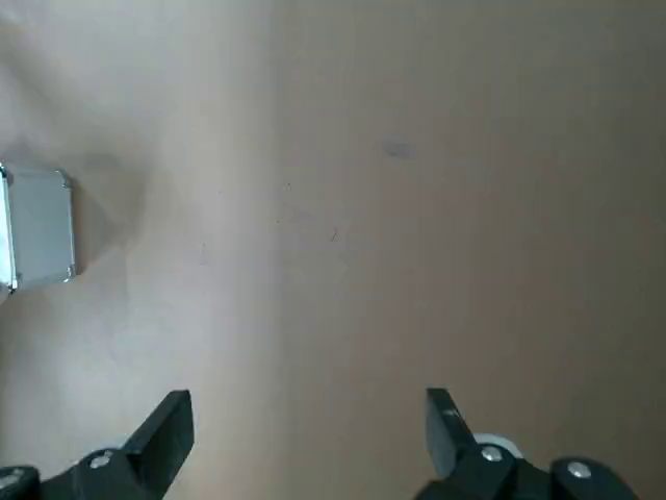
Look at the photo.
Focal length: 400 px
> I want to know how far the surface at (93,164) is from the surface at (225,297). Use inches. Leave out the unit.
10.9
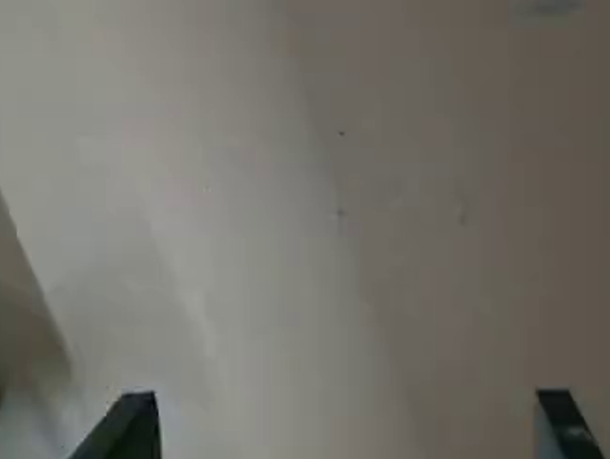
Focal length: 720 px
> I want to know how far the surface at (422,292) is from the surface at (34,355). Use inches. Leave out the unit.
11.8
